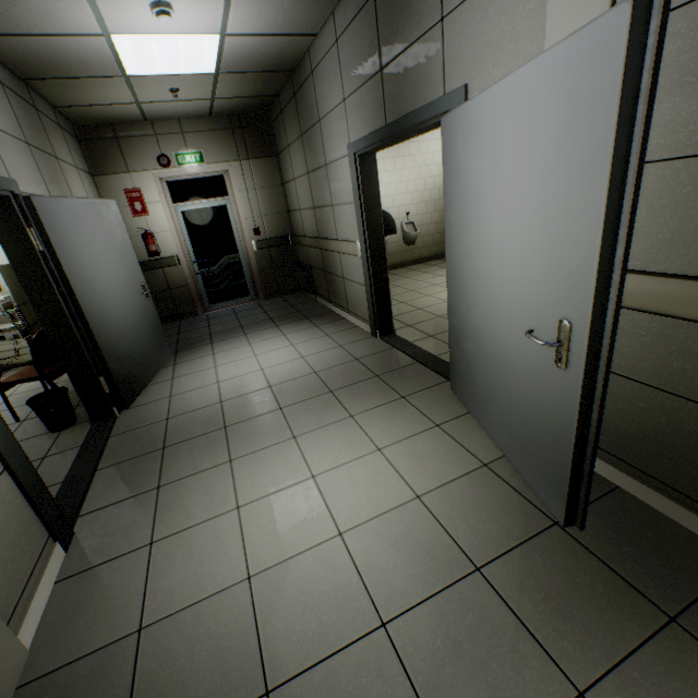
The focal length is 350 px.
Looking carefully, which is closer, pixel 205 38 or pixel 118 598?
pixel 118 598

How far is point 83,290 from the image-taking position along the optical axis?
323cm

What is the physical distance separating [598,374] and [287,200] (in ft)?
21.1

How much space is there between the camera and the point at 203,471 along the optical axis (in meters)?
2.55

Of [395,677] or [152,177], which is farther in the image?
[152,177]

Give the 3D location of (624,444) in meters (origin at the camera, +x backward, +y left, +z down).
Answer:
(-1.86, -1.46, 0.51)

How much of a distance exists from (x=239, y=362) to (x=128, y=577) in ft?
8.95

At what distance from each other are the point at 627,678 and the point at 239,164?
24.6 ft

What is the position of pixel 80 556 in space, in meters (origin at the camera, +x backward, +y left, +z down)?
(-2.02, 1.56, 1.20)

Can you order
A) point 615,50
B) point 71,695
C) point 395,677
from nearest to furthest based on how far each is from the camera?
1. point 615,50
2. point 395,677
3. point 71,695

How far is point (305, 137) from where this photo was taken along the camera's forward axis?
488 cm

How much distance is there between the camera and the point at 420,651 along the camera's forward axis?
1.37 m

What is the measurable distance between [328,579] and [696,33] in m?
2.61

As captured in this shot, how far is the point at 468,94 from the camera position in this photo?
2152 millimetres

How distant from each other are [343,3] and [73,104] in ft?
12.3

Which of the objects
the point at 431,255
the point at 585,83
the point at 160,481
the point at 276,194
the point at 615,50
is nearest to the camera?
the point at 615,50

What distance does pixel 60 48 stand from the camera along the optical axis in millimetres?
3182

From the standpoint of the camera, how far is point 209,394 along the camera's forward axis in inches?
145

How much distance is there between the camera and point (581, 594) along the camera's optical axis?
1.47 m

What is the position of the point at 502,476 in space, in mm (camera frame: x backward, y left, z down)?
(-2115, -929, 770)

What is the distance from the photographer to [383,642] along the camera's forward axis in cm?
142

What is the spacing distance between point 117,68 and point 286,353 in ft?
11.7

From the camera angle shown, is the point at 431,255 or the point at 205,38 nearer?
the point at 205,38
